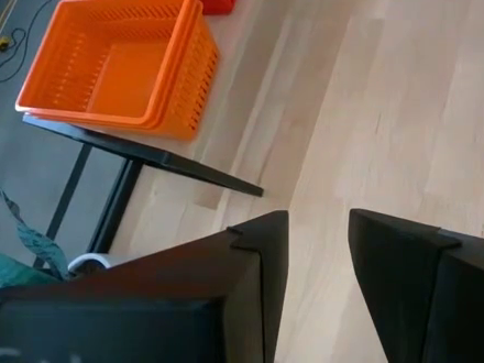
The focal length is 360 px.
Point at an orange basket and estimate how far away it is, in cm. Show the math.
Location: (123, 67)
Edges: (43, 41), (215, 68)
Apparent size = sqrt((215 - 43)^2 + (68 - 41)^2) = 174 px
Real size: about 15.3 cm
Distance from the camera = focal length * real size / apparent size = 360 * 15.3 / 174 = 31.7 cm
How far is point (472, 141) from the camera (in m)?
0.385
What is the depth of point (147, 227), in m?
0.468
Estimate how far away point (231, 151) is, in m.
0.471
